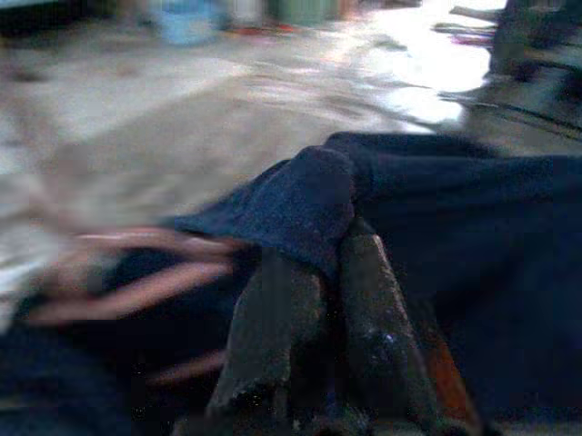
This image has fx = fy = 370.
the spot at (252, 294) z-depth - 62 mm.
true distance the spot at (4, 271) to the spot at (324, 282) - 1119 mm.
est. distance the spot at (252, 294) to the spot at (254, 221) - 16 mm.
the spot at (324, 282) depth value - 64 mm.
